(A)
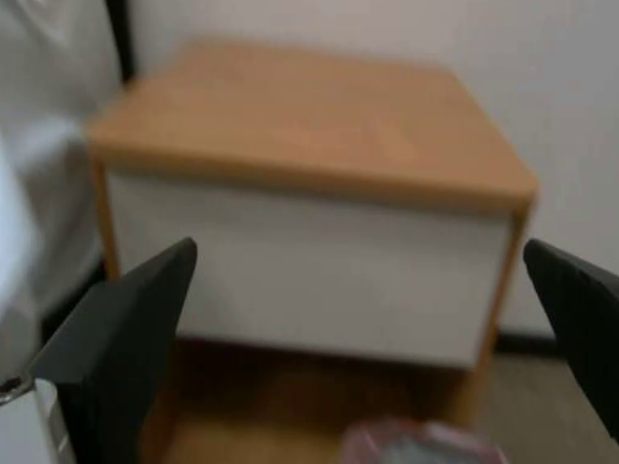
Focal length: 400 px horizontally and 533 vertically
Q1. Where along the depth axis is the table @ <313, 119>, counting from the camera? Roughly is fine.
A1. Looks like 15 in.

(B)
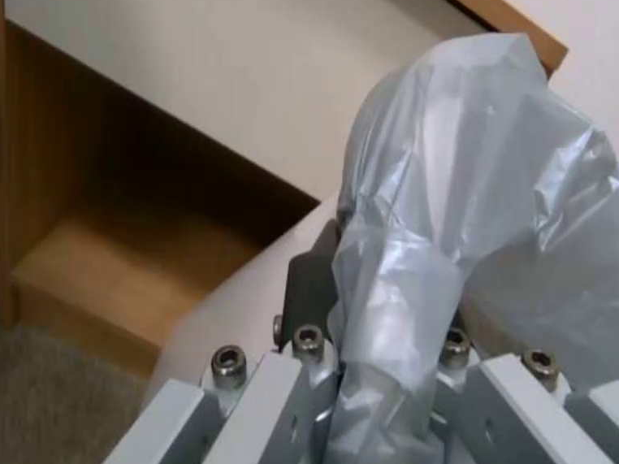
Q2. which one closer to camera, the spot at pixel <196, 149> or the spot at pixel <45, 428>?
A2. Going with the spot at pixel <45, 428>.

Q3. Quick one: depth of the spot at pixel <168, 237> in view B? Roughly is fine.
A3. 22 in, roughly.

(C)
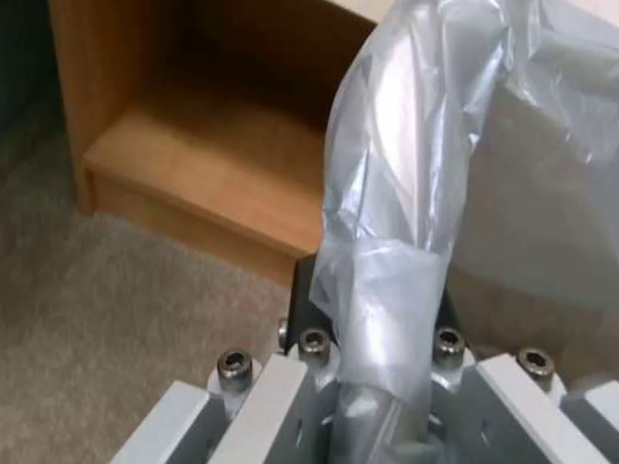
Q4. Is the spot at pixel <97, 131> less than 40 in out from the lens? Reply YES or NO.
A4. YES

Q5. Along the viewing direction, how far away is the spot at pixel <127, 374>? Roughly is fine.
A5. Roughly 17 in from the viewpoint.

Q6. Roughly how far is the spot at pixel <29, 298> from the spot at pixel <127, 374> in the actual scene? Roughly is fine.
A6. About 5 in apart.

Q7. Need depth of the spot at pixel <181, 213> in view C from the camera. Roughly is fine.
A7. It's roughly 19 in from the lens.

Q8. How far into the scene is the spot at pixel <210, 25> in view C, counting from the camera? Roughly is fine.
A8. It's about 25 in away.

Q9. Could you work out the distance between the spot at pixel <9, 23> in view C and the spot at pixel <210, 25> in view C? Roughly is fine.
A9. About 10 in, straight-line.

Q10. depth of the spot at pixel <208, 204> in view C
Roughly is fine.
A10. It's roughly 18 in from the lens.

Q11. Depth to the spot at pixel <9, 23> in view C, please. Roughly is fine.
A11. It's 19 in away.

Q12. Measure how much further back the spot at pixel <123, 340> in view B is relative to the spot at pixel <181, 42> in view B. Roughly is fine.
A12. I'd say 7 in.

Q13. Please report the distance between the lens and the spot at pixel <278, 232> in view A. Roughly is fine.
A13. Around 14 in.

